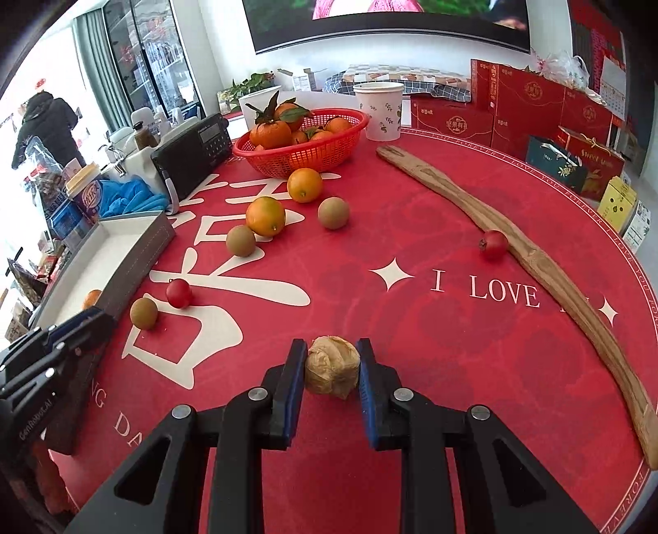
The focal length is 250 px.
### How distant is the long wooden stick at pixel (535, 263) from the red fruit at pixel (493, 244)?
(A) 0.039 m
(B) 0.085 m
(A)

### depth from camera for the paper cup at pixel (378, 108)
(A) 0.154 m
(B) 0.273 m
(B)

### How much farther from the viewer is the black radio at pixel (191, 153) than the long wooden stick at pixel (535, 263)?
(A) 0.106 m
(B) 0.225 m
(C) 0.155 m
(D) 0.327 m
(C)

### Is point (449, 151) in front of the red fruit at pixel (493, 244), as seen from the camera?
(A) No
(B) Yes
(A)

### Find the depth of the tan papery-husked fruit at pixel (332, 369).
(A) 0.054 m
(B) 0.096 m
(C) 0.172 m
(B)

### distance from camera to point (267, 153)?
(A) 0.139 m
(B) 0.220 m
(B)

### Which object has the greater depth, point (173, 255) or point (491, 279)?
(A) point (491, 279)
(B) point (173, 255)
(B)

